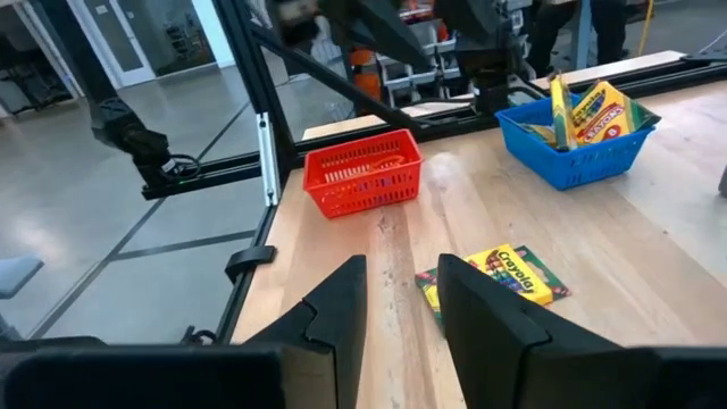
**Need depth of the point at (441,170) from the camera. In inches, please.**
Close to 20.9 in.

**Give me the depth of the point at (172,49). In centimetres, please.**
That's 498.3 cm.

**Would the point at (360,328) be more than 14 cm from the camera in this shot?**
No

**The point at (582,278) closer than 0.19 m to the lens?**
No

